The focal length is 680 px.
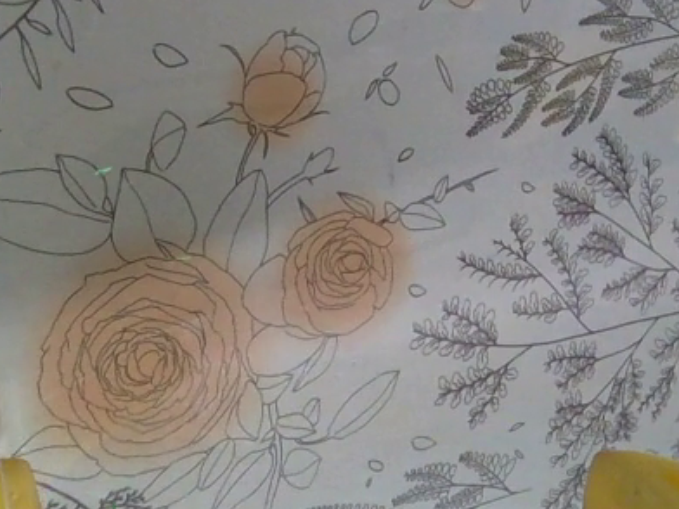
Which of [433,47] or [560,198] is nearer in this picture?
[433,47]

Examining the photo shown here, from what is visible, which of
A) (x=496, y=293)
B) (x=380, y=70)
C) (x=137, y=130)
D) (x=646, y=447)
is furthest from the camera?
(x=646, y=447)

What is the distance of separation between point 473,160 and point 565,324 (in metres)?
0.054

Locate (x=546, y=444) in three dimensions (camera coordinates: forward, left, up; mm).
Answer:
(181, -54, -50)

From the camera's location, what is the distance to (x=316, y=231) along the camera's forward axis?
13.5cm

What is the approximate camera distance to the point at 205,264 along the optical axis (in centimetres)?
12.4

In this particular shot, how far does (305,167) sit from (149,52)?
0.119 ft

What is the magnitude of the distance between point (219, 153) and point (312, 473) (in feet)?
0.232

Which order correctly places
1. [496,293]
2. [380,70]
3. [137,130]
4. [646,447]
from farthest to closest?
1. [646,447]
2. [496,293]
3. [380,70]
4. [137,130]

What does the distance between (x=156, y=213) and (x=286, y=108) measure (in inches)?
1.24

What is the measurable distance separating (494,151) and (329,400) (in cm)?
6.6

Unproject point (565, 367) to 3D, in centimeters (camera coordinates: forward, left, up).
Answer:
(17.9, -5.8, -2.9)

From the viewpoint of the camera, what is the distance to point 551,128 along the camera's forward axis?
0.530ft

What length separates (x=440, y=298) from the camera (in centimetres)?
15.4

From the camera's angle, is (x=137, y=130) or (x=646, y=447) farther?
(x=646, y=447)

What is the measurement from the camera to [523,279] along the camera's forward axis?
0.544 ft

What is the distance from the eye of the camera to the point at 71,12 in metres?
0.105

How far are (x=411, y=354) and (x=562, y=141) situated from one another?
6.3 cm

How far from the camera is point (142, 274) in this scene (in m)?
0.118

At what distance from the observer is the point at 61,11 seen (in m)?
0.104

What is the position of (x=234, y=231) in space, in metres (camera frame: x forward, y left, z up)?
(0.126, 0.020, 0.004)

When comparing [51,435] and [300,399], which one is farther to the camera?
[300,399]

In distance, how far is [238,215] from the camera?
0.126 m
